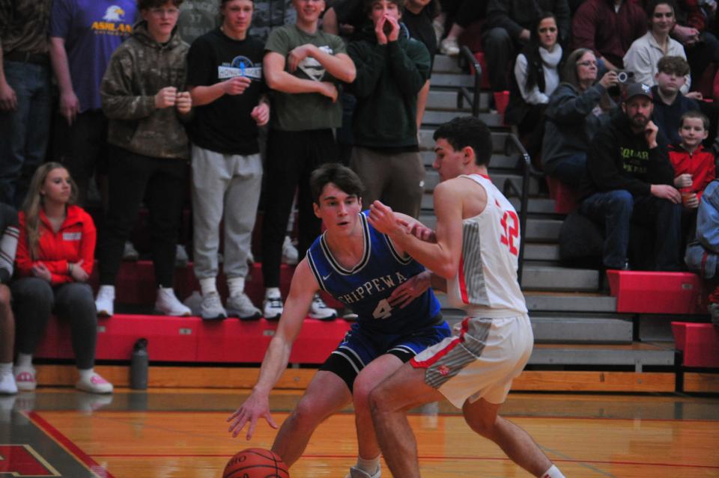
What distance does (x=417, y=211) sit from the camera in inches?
631

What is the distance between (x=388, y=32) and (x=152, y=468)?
17.4ft

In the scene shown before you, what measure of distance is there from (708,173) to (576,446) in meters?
5.87

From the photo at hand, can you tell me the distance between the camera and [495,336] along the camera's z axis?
9.20m

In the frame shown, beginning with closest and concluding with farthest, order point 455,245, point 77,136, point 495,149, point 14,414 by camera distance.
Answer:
point 455,245, point 14,414, point 77,136, point 495,149

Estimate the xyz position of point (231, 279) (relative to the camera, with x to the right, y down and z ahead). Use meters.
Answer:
(-0.88, 0.28, 15.77)

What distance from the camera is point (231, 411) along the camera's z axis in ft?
46.9

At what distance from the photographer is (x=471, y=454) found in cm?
1243

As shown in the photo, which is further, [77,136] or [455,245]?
[77,136]

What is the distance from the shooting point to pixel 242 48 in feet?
51.0

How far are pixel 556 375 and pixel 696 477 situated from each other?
5.21m

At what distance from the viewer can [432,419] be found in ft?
47.4

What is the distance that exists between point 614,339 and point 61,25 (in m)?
4.83

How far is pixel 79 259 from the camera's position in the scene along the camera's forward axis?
15414 millimetres

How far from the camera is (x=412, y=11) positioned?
17.1m

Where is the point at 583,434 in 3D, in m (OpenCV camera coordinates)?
(1.33, 1.16, 13.65)

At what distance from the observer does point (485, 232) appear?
9289mm

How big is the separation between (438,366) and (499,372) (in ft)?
0.85

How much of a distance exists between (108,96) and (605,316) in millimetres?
4634

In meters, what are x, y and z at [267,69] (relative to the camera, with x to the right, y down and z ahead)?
(-0.61, -1.12, 15.17)

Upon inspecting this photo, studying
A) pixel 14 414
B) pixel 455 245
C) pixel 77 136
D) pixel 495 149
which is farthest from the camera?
pixel 495 149

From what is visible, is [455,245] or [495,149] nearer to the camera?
[455,245]

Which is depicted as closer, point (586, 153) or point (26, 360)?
point (26, 360)
